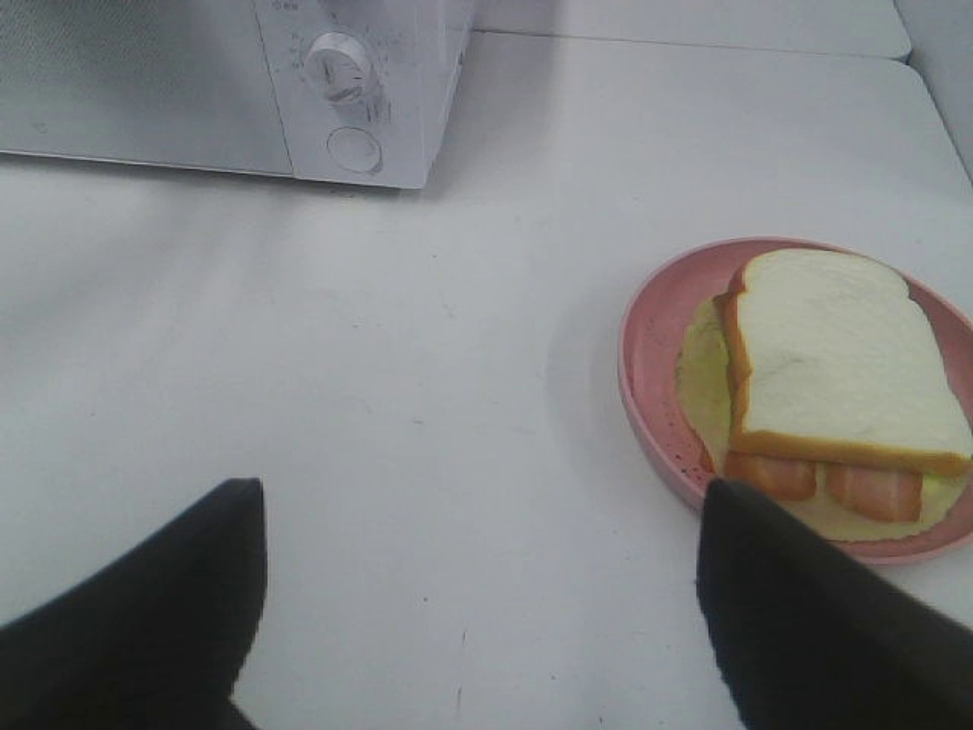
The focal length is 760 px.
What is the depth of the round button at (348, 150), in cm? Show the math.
True span ≈ 3.5 cm
Opposite edges: (329, 150), (380, 150)
Span in the image = 380 − 329 = 51 px
Distance from the camera = focal length × true span / span in the image = 760 × 3.5 / 51 = 52.2 cm
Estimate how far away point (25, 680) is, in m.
0.065
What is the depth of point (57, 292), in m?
0.481
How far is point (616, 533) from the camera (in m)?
0.383
